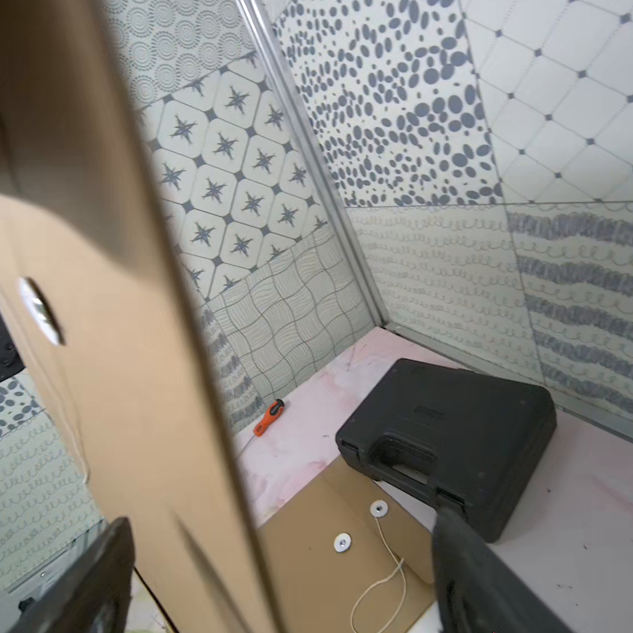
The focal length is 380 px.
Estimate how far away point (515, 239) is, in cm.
47.9
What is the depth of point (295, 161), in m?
0.782
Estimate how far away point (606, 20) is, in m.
0.298
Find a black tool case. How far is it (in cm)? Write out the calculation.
Position in the image: (448, 432)
Edge pixels: (412, 495), (478, 373)
Size in the image = sqrt((478 - 412)**2 + (495 - 373)**2) = 139 px
Real size ~ 18.5 cm
Depth = focal length * real size / size in the image = 380 * 18.5 / 139 = 50.6 cm
